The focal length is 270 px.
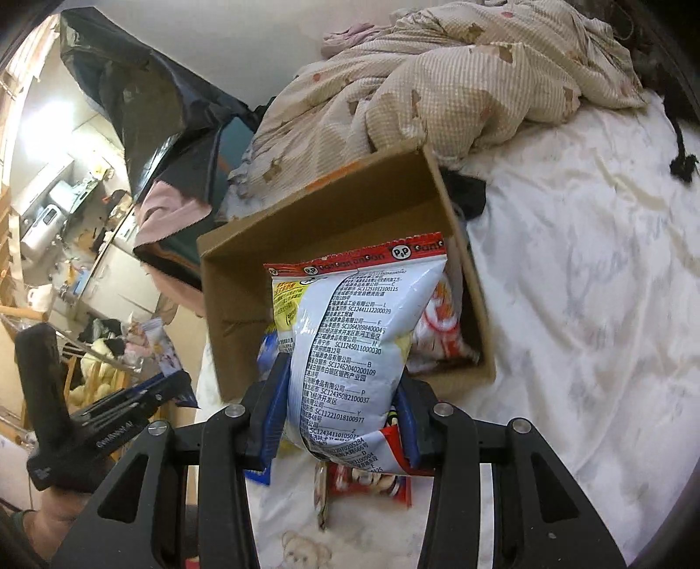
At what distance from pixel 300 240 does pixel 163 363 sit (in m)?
0.209

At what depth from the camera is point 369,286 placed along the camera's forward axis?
105 millimetres

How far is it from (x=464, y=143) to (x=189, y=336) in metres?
1.833

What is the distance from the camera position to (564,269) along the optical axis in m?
0.199

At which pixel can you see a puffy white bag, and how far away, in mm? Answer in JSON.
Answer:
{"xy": [350, 346], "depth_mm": 96}

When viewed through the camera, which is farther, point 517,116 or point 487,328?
point 517,116

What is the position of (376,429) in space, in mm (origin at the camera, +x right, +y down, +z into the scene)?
(13, 49, 86)

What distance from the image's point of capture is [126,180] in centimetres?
212.1

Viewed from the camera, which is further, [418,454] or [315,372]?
[315,372]

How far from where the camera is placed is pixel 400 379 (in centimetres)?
9.4

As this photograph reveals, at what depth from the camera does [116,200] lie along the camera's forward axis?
2.071 m

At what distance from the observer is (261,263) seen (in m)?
0.367

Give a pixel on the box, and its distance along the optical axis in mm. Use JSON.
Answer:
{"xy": [333, 219], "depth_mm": 285}

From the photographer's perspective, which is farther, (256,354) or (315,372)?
(256,354)

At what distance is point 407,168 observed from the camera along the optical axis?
0.686 ft

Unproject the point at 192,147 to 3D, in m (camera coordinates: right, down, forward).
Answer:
(-0.424, -0.417, 0.616)

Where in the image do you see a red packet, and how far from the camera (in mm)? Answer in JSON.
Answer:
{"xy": [372, 482], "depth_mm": 192}

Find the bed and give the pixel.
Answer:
[591,307]

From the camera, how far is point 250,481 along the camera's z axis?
0.949ft

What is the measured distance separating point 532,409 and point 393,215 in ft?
0.812

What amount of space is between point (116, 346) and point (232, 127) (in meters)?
1.980
